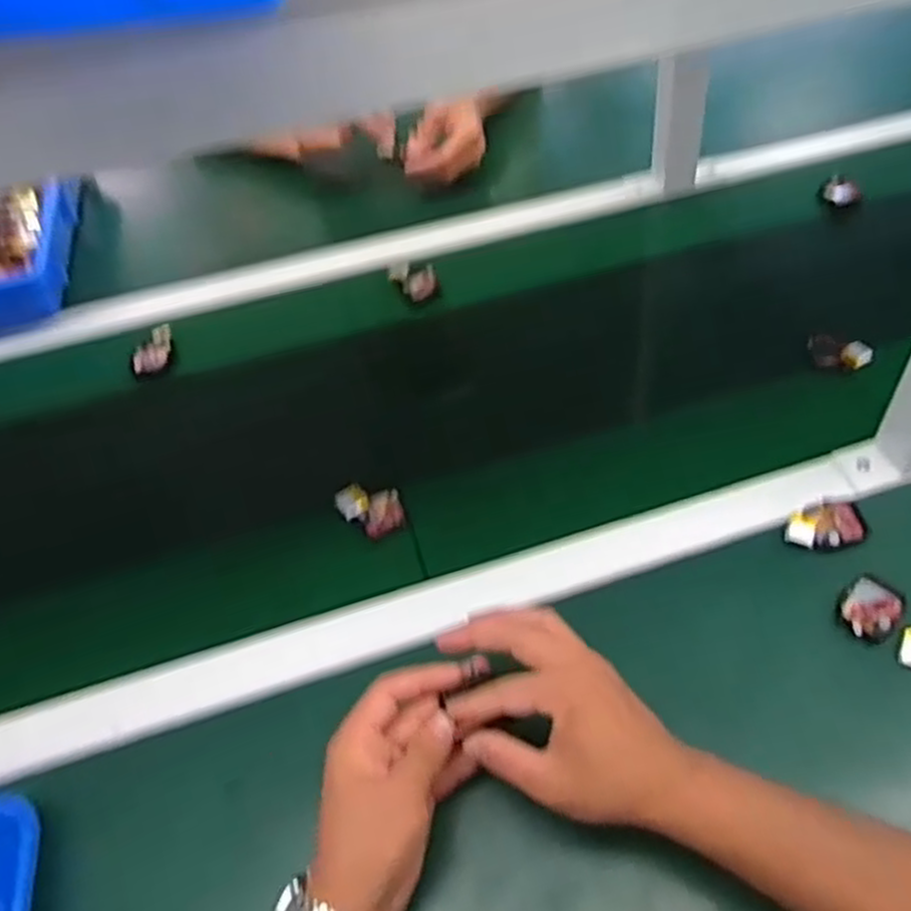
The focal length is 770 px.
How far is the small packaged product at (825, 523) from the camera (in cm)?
58.4
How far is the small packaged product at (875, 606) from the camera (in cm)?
54.4
